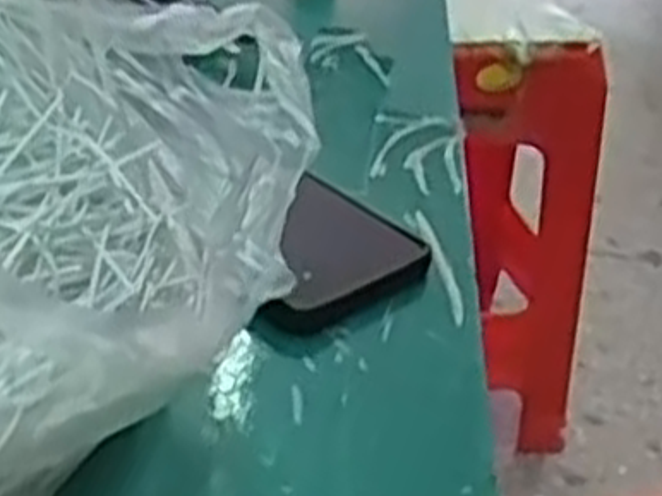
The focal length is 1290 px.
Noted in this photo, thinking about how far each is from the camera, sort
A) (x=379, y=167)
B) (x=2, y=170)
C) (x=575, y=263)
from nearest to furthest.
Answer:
(x=2, y=170)
(x=379, y=167)
(x=575, y=263)

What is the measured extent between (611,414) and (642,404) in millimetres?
53

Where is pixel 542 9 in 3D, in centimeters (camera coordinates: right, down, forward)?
(25.0, -28.2, 152.4)

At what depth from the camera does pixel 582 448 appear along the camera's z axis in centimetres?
163.7

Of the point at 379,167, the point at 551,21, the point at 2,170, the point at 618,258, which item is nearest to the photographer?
the point at 2,170

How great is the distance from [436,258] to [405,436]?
0.367 feet

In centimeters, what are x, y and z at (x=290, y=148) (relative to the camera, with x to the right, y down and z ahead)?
(-1.3, -3.2, 41.4)

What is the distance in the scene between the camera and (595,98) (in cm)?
139.0

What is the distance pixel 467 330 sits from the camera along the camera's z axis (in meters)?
0.46

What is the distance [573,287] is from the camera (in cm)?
167.0

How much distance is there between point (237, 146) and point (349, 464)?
0.350 feet

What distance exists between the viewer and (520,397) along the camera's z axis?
156.6 centimetres

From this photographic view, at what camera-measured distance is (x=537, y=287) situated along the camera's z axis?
1.77 metres

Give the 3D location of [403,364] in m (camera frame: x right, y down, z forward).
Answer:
(0.025, 0.040, 0.441)

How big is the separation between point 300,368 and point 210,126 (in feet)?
0.28

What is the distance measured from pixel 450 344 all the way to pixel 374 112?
0.628 ft

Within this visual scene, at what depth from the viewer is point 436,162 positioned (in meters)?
0.58

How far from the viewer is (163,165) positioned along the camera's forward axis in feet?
1.37

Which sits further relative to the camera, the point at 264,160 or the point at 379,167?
the point at 379,167

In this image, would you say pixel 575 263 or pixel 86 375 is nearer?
pixel 86 375

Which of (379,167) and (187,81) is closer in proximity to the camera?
(187,81)

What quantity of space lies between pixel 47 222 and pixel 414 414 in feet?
0.45

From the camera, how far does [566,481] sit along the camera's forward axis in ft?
5.21
